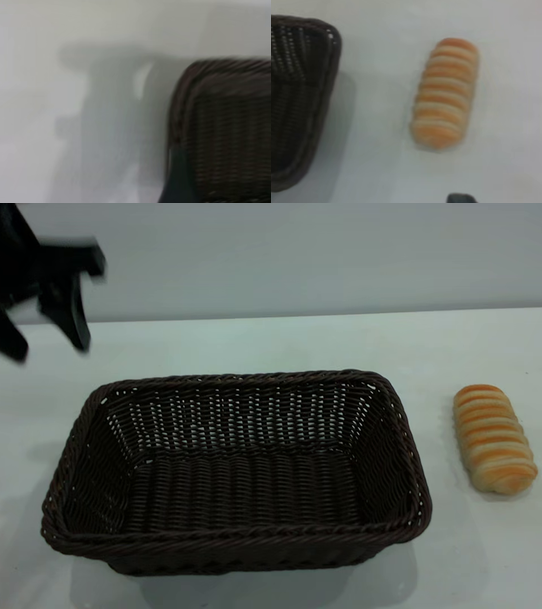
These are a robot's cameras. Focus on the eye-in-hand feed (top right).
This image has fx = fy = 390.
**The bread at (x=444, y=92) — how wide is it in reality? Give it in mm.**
About 63 millimeters

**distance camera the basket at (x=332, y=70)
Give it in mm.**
About 400 millimeters

